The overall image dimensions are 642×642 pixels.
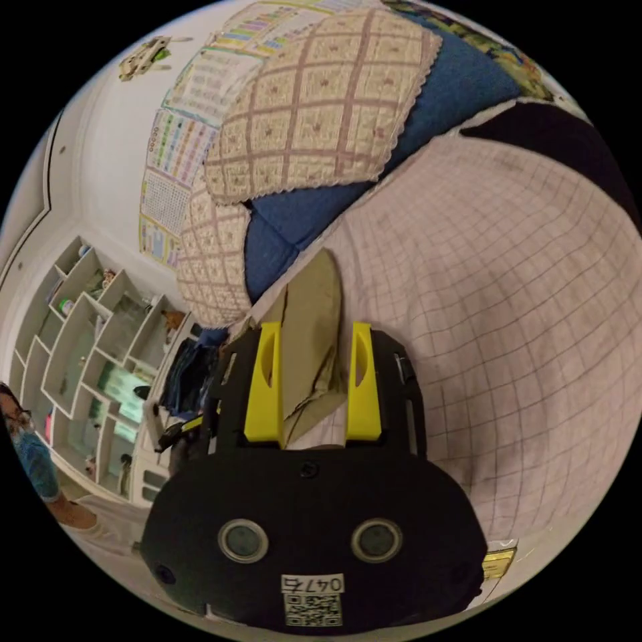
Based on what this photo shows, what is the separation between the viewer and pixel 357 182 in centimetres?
39.5

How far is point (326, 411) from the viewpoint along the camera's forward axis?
0.597 feet

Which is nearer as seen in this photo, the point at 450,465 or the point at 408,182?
the point at 450,465

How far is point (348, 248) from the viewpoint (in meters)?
0.331

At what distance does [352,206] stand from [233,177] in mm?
427

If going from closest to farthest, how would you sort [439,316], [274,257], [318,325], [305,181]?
[439,316] → [318,325] → [305,181] → [274,257]

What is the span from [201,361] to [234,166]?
0.882 metres

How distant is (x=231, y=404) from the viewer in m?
0.067

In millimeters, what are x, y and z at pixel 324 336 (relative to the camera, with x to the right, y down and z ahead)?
(2, 14, 225)

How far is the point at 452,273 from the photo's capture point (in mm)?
145

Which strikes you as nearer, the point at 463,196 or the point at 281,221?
the point at 463,196

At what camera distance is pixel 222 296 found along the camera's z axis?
2.696 feet

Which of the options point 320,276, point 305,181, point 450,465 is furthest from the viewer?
point 305,181

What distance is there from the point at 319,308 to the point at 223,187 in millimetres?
659

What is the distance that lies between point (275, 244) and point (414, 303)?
0.597 m

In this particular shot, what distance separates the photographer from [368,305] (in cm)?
21.8

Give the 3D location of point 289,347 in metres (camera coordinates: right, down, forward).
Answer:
(-0.050, 0.034, 0.279)

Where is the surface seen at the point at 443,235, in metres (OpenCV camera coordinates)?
(0.136, -0.100, 0.171)

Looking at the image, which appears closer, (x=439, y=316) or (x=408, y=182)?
(x=439, y=316)

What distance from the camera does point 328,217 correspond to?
1.650 feet

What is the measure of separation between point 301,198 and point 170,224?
48.39 inches

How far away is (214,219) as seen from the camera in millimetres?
609

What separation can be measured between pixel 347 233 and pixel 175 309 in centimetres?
190.6
